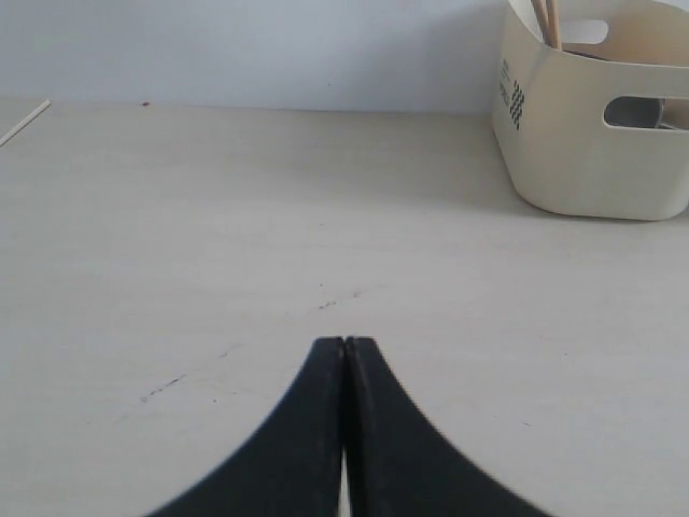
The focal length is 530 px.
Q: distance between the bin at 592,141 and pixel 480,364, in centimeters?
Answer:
21.2 cm
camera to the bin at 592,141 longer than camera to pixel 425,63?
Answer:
nope
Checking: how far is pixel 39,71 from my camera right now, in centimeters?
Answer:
63.5 cm
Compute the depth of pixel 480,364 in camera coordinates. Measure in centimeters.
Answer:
33.5 cm
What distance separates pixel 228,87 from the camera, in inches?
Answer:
25.3 in
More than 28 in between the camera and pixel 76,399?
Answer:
nope
